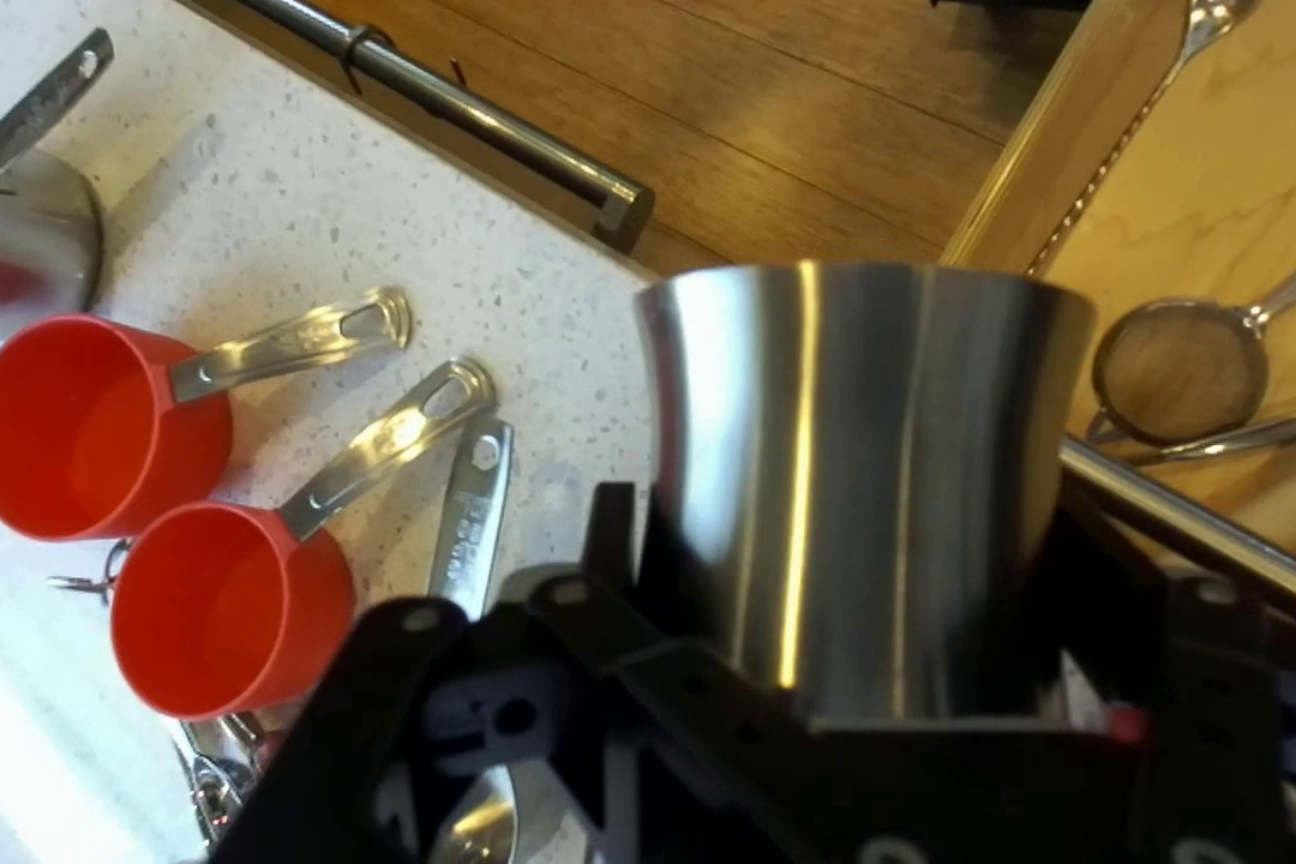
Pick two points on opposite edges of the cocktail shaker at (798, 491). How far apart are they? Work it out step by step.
Real size ≈ 5.9 cm
Opposite edges: (654, 490), (1054, 495)
Size in the image = √((1054 − 654)² + (495 − 490)²) = 400 px
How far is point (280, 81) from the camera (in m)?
0.290
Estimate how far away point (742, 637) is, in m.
0.121
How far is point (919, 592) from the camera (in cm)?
11.7
